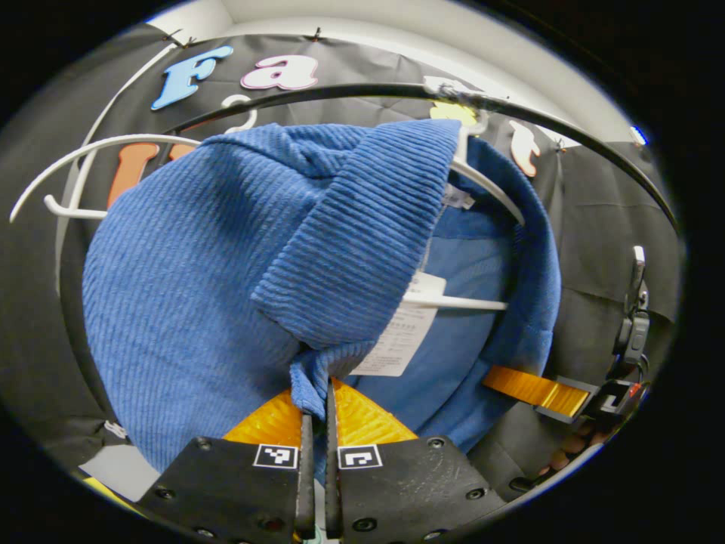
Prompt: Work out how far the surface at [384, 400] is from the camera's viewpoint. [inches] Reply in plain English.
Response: The surface at [384, 400] lies at roughly 5.7 inches from the camera.

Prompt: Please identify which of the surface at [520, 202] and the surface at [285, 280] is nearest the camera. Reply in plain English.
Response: The surface at [520, 202] and the surface at [285, 280] differ in depth, and the closer of them is the surface at [285, 280].

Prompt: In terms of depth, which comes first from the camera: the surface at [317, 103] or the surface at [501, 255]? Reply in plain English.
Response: Weighing the surface at [317, 103] against the surface at [501, 255] for camera distance, the nearer is the surface at [501, 255].

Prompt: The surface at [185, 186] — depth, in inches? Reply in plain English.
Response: The scene depth at the surface at [185, 186] is 2.8 inches.

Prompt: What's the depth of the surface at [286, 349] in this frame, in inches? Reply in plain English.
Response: The photo places the surface at [286, 349] at a depth of 4.0 inches.

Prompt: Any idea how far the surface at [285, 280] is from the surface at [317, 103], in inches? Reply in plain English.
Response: From the surface at [285, 280] to the surface at [317, 103] it is 24.0 inches.

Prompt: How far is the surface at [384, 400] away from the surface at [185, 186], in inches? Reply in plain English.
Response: As the crow flies, the surface at [384, 400] to the surface at [185, 186] is 7.1 inches.

